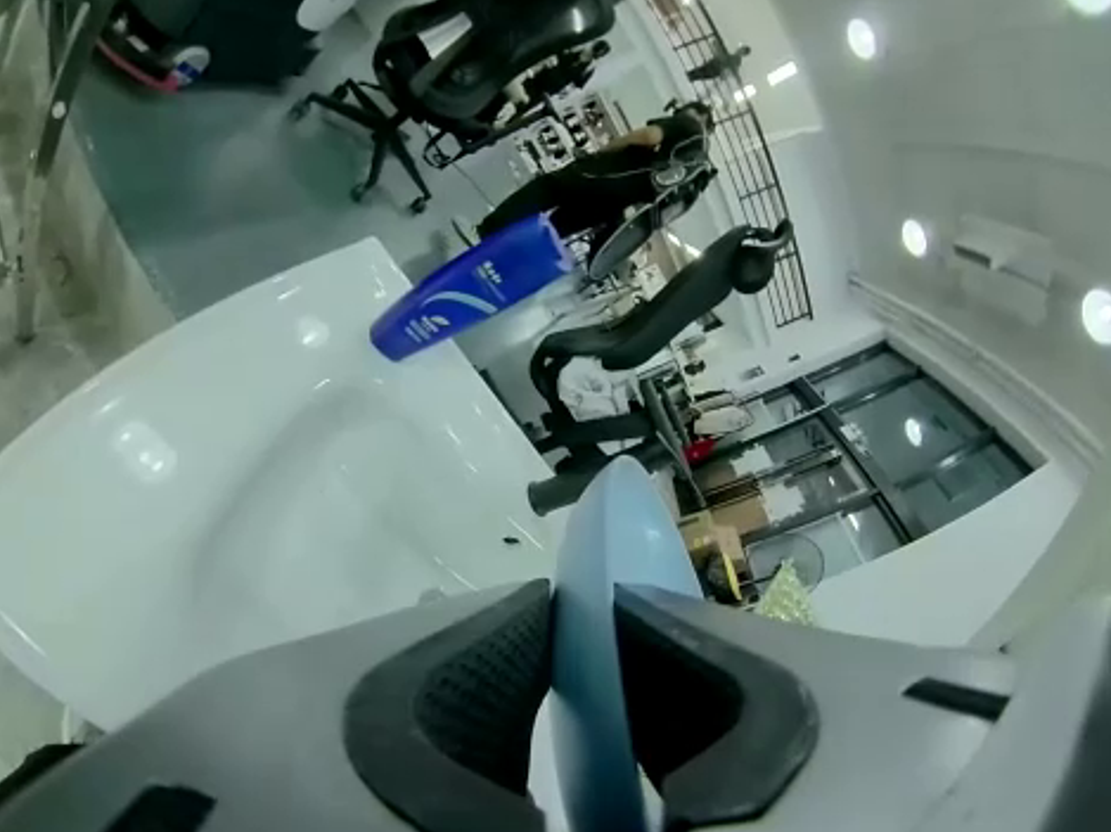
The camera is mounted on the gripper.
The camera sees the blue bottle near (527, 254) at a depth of 242 mm.
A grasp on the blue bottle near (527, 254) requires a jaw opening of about 49 mm.
